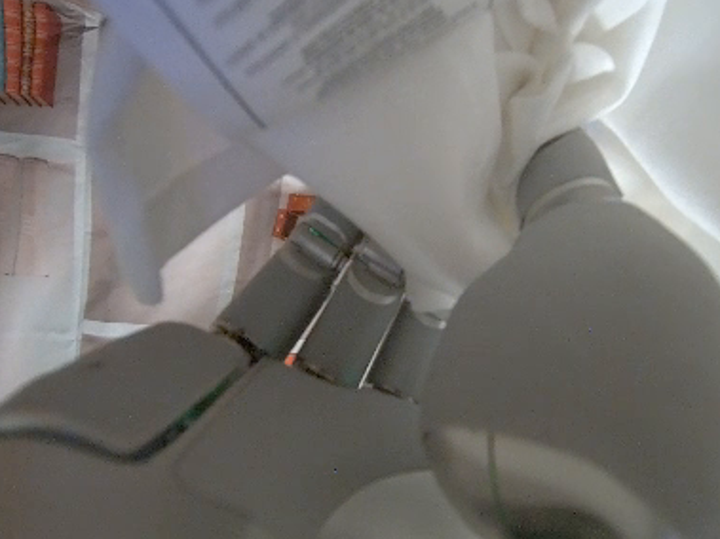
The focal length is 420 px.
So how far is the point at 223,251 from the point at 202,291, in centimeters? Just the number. 5.3
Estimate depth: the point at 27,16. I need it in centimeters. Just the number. 55.6
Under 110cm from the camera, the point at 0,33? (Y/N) Y
